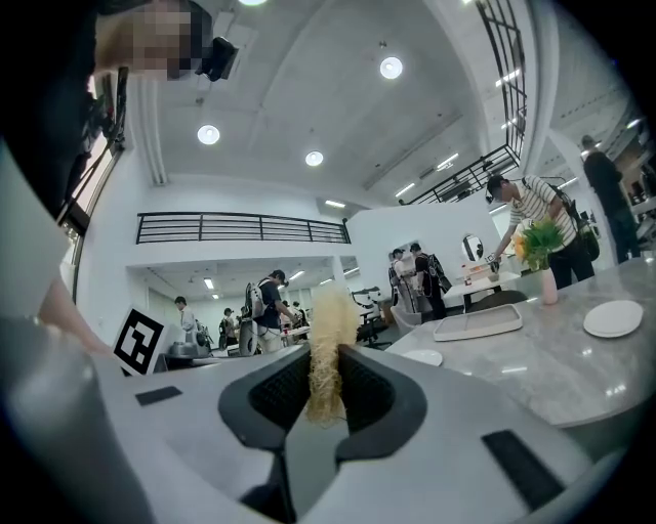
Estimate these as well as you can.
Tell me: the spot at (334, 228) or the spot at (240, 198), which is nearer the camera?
The spot at (240, 198).
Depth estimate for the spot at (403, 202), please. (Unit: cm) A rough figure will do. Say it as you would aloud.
Five hundred fifty-nine centimetres.
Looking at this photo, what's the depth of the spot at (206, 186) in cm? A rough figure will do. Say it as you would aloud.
Three hundred twenty-nine centimetres.
